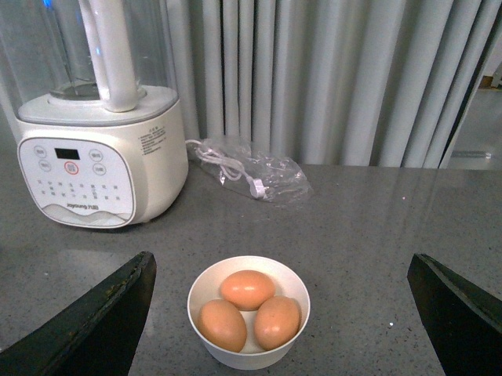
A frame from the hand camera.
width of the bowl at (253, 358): 0.116m.
